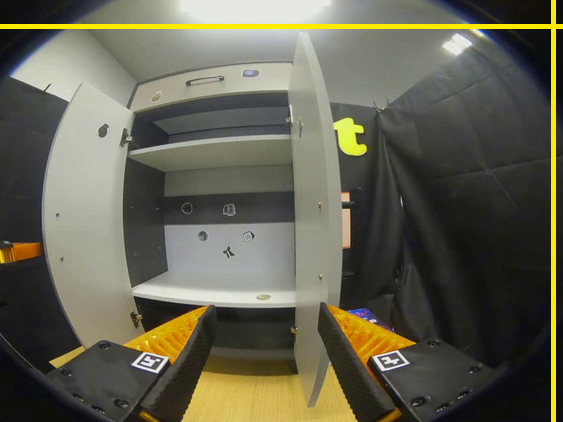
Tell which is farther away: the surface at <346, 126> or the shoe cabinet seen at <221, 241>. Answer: The surface at <346, 126>.
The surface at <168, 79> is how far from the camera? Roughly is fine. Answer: About 413 millimeters.
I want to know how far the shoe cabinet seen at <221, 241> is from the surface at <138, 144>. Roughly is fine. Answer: About 453 millimeters.
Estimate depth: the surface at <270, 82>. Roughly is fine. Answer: About 440 millimeters.
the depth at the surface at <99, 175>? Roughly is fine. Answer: About 361 millimeters.
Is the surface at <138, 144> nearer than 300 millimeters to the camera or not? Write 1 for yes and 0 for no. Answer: 0
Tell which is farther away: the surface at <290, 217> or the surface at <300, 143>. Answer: The surface at <290, 217>.
